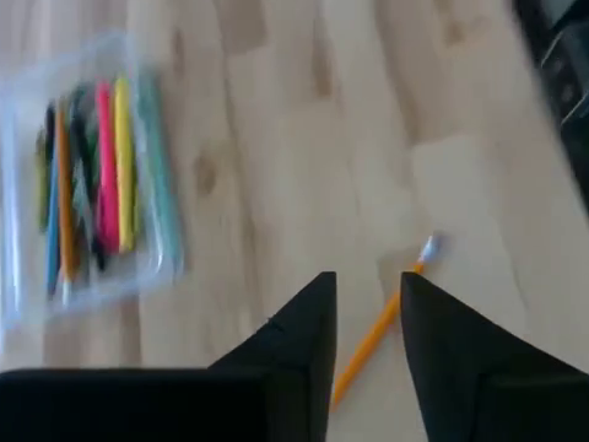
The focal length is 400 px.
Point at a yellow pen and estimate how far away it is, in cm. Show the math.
Location: (123, 147)
Endpoints: (121, 77), (128, 250)
Apparent size = √((128 − 121)² + (250 − 77)²) = 173 px
True size ≈ 14.3 cm
Distance from the camera = focal length × true size ÷ apparent size = 400 × 14.3 ÷ 173 = 33.1 cm
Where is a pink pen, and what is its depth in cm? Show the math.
Location: (107, 192)
Endpoints: (106, 82), (108, 251)
Apparent size = √((108 − 106)² + (251 − 82)²) = 169 px
True size ≈ 14.2 cm
Distance from the camera = focal length × true size ÷ apparent size = 400 × 14.2 ÷ 169 = 33.6 cm
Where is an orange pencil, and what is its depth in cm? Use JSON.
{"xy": [63, 151], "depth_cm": 33.1}
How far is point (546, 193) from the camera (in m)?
0.25
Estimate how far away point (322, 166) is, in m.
0.29
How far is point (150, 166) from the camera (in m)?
0.31
